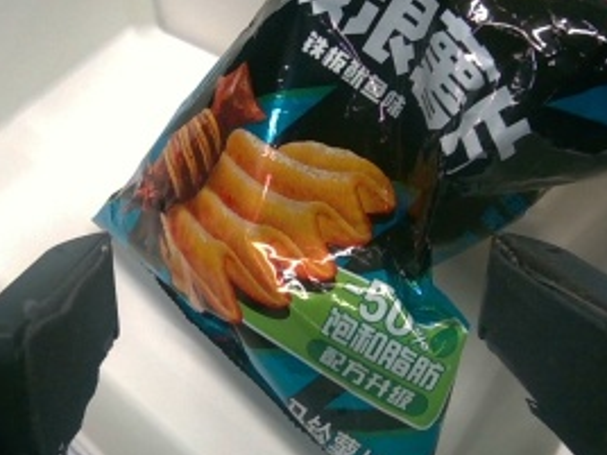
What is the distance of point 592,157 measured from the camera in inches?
5.36

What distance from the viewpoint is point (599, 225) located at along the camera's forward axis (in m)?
0.205

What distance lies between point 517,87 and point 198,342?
0.494 ft

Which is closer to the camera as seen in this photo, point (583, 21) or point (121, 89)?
point (583, 21)

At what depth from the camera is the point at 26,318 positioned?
63 mm

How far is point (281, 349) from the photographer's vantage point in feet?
0.504

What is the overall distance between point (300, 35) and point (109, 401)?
153 mm

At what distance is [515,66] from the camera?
0.122 meters

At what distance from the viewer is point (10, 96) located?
260 millimetres

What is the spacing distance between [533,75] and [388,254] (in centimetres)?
6.2

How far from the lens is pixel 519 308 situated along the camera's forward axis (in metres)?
0.087

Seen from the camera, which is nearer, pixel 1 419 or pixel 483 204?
pixel 1 419

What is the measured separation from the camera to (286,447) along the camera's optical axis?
0.186 metres

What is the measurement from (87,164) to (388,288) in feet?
0.596

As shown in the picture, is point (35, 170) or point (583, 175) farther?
point (35, 170)

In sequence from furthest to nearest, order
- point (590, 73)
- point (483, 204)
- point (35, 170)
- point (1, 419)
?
point (35, 170)
point (483, 204)
point (590, 73)
point (1, 419)

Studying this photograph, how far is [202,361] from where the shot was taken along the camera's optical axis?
0.660 ft

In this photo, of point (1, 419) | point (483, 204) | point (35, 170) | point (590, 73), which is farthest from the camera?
point (35, 170)

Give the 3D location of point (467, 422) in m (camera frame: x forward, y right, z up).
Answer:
(0.192, 0.062, -0.074)

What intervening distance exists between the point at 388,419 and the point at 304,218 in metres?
0.066

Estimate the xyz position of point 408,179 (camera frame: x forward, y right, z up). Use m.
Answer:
(0.145, 0.030, 0.014)

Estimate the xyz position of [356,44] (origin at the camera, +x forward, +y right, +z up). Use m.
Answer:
(0.143, 0.015, 0.053)

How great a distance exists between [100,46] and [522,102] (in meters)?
0.260
